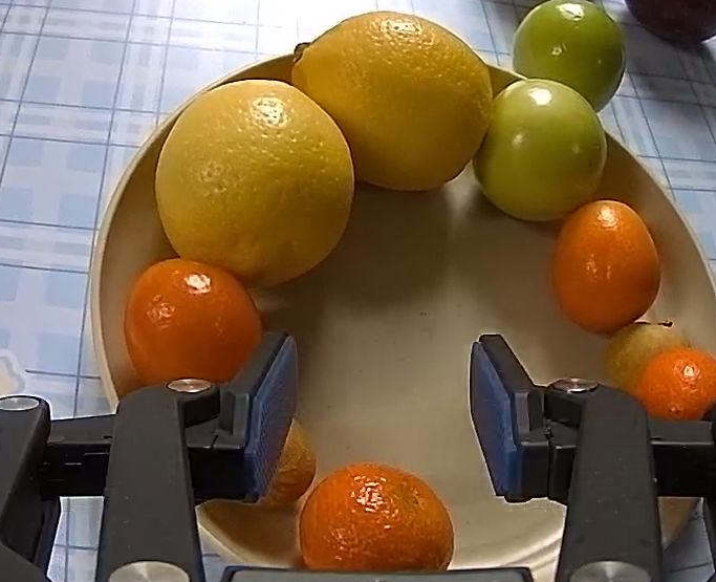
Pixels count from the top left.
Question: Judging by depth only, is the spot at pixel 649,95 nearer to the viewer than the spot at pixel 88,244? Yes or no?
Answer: no

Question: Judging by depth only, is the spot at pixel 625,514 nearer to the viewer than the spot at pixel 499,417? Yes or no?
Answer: yes

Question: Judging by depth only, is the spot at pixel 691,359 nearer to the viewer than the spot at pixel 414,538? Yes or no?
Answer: no

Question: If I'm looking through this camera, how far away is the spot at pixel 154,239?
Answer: I'd estimate 221 mm.

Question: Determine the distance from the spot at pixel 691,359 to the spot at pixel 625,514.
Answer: I'd say 152 mm.

